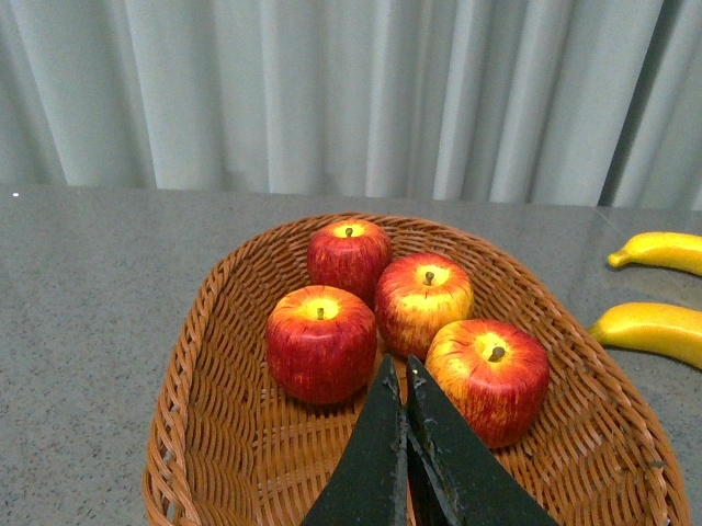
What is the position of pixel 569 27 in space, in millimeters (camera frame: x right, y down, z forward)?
(276, -305, 547)

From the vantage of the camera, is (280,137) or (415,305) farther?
(280,137)

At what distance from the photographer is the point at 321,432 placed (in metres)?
0.26

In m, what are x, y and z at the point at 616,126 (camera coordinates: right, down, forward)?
(0.356, -0.192, 0.580)

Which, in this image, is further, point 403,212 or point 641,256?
point 403,212

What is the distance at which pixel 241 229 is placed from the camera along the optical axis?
0.53 m

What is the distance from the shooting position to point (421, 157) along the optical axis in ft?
2.11

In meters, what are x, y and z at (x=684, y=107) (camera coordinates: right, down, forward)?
(0.453, -0.219, 0.587)

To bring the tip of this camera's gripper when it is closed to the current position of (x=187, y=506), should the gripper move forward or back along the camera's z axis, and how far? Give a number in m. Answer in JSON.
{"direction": "forward", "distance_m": 0.064}

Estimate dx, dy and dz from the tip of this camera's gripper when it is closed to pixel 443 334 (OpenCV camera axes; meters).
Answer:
(0.045, 0.017, 0.153)

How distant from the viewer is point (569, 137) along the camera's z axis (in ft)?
2.00

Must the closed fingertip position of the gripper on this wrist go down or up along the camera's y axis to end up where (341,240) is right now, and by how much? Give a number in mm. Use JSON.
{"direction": "up", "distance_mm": 44}

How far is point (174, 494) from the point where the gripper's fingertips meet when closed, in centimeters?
12.5

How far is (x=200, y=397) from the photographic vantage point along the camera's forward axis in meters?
0.23

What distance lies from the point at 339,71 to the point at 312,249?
355 millimetres

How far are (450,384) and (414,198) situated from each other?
1.472 feet

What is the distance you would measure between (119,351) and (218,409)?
0.15 meters

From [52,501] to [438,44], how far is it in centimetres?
60.2

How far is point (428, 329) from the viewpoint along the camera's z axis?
11.38 inches

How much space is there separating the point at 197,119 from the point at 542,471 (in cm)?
58.2

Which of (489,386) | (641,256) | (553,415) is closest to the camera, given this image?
(489,386)

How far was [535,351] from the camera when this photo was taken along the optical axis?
243 mm

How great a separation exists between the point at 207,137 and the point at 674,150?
66.8 centimetres

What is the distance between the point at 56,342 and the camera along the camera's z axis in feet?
1.13

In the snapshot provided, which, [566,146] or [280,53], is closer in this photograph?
[280,53]

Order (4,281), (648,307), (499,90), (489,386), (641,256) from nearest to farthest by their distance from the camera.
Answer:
(489,386) < (648,307) < (4,281) < (641,256) < (499,90)

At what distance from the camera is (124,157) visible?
66.4 cm
